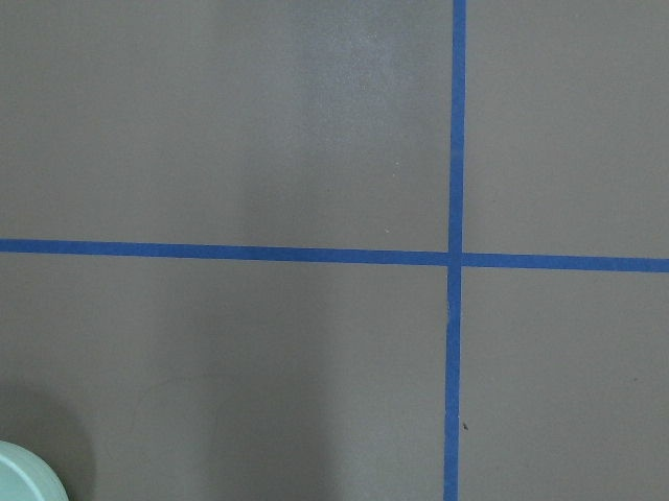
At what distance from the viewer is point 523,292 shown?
0.35 metres

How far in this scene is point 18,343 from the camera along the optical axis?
358 millimetres

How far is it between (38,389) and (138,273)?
0.11 meters

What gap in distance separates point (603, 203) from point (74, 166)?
0.40 meters

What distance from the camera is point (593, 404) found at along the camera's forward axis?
34.3cm

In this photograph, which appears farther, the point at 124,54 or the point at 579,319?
the point at 124,54

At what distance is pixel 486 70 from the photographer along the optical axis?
0.36m

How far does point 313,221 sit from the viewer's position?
0.36m

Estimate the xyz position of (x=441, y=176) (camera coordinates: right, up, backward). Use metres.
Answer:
(0.079, 0.053, -0.357)

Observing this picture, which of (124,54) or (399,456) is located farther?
(124,54)

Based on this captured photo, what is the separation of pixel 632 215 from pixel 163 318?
35.3 cm

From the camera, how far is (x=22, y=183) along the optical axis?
14.48 inches

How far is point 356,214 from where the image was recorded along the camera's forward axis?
1.172 feet

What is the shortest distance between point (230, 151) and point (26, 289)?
0.18 metres

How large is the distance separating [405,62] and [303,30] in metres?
0.08

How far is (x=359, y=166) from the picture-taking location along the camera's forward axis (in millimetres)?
360

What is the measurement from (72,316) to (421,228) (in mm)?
267

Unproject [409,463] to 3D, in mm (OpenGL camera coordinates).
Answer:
(53, -154, -344)

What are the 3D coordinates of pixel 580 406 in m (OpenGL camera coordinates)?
(0.175, -0.113, -0.343)

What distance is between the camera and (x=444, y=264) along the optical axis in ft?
1.16
